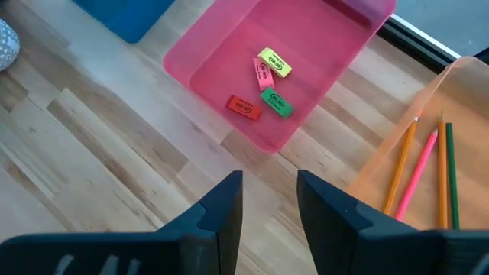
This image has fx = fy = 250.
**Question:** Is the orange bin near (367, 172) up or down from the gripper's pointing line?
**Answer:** down

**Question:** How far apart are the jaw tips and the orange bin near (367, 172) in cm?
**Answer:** 27.0

